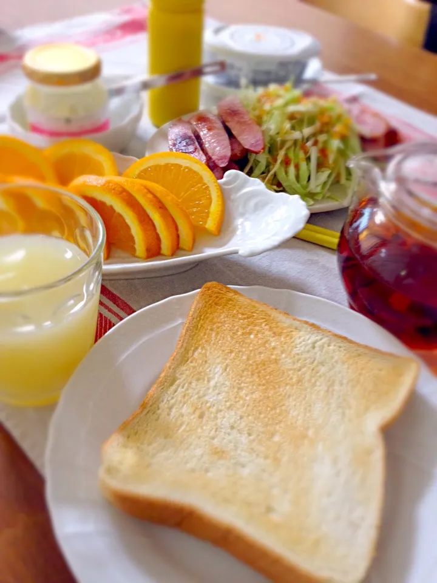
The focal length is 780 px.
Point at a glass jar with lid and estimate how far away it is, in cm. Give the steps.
Position in the image: (65, 91)
Opposite edges: (48, 45), (79, 136)
Size in the image = sqrt((79 - 48)**2 + (136 - 45)**2) = 96 px
True size ~ 8.8 cm
Depth = focal length * true size / size in the image = 780 * 8.8 / 96 = 71.5 cm
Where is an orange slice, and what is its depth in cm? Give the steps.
Position in the image: (184, 186)
Opposite edges: (145, 156), (223, 215)
Size in the image = sqrt((223 - 145)**2 + (215 - 156)**2) = 98 px
True size ~ 7.9 cm
Depth = focal length * true size / size in the image = 780 * 7.9 / 98 = 62.9 cm
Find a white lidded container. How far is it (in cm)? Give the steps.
Position in the image: (258, 53)
Opposite edges: (206, 53), (319, 52)
Size in the image = sqrt((319 - 206)**2 + (53 - 52)**2) = 113 px
True size ~ 12.5 cm
Depth = focal length * true size / size in the image = 780 * 12.5 / 113 = 86.3 cm
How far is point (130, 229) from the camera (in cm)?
58.8
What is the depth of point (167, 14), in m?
0.74
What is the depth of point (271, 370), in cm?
53.3
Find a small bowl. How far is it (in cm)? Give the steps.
Position in the image: (107, 138)
Opposite edges: (7, 126), (141, 118)
Size in the image = sqrt((141 - 7)**2 + (126 - 118)**2) = 134 px
True size ~ 12.6 cm
Depth = focal length * true size / size in the image = 780 * 12.6 / 134 = 73.3 cm
